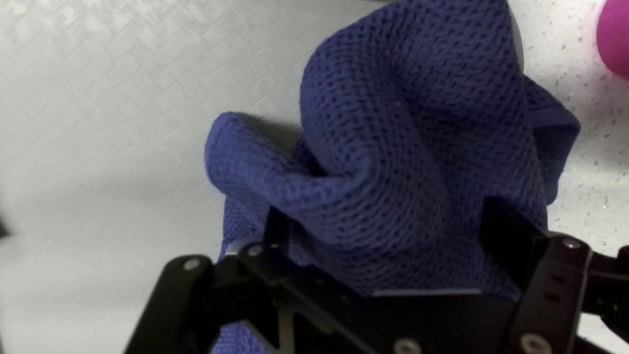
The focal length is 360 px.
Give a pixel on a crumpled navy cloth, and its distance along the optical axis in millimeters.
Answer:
[417,147], 127 millimeters

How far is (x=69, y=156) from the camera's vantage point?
19.5 cm

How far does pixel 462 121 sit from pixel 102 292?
0.760 ft

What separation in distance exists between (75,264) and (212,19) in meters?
0.168

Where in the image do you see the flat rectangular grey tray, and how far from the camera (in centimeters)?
(123,147), 19.4 centimeters

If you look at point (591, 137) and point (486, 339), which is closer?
point (486, 339)

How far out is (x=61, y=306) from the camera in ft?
0.754

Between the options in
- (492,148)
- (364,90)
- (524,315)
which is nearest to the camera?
(524,315)

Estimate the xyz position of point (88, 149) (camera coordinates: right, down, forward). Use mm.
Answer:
(-124, -13, 194)

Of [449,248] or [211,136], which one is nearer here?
[449,248]

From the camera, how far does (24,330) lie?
9.31 inches

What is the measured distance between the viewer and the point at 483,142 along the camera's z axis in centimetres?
14.6

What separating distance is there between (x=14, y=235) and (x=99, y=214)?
0.179ft

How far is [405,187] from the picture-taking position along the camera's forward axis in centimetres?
12.2

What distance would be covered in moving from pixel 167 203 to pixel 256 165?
87 mm

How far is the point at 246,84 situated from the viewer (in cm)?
18.4

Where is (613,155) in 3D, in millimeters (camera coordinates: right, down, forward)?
(164, -10, 199)

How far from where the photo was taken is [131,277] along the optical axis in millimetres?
223

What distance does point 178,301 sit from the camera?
90 mm
